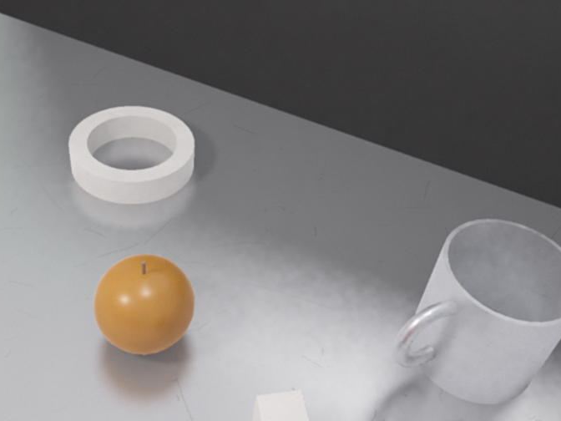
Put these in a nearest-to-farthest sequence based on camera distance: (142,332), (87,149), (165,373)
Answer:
(142,332)
(165,373)
(87,149)

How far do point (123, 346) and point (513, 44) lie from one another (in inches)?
21.62

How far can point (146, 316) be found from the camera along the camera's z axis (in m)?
0.403

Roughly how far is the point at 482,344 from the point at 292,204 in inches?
8.45

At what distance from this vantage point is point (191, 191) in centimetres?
56.4

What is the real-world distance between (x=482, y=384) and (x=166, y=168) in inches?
11.50

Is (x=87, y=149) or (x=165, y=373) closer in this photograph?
(x=165, y=373)

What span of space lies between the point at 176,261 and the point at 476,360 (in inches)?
8.93

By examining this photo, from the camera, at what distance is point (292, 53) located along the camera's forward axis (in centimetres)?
85.5

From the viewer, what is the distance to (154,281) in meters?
0.411

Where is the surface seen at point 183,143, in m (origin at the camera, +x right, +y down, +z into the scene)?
(-0.084, -0.058, 0.572)

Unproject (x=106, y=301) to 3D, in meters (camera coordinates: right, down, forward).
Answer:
(-0.108, 0.056, 0.408)

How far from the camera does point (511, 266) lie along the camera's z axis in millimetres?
472

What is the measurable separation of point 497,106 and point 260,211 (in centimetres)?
37.8

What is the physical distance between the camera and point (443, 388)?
44.9 cm

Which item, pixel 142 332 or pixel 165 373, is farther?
pixel 165 373

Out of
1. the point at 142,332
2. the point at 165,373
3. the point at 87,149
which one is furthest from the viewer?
the point at 87,149

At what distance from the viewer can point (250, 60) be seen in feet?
2.912

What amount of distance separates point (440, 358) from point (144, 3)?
0.666 meters

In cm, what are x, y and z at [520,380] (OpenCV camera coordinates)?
(15.5, 11.0, 43.2)

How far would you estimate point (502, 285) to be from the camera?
48.6 cm

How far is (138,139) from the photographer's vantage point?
607 millimetres
